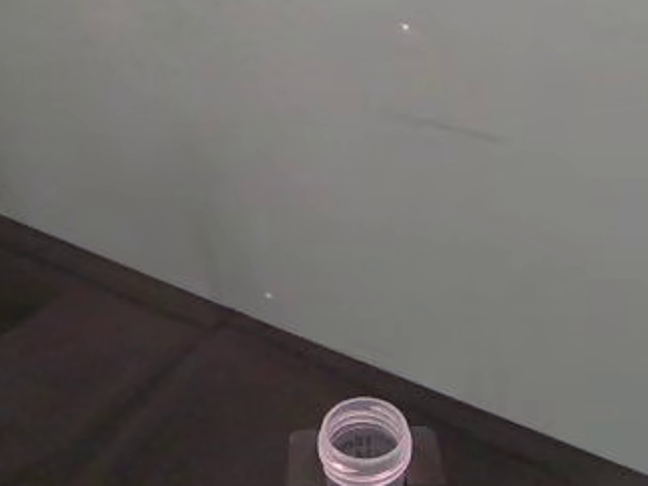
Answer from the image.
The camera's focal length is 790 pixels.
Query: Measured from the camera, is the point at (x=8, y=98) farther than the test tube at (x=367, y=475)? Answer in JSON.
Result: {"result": true}
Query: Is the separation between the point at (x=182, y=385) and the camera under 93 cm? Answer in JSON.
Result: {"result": true}
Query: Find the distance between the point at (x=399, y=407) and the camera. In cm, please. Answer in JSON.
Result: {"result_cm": 38.3}
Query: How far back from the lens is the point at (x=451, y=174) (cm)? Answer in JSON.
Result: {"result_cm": 72.8}
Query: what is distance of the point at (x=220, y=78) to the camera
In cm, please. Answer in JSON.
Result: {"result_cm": 79.4}
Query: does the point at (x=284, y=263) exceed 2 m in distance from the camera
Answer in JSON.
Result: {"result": false}
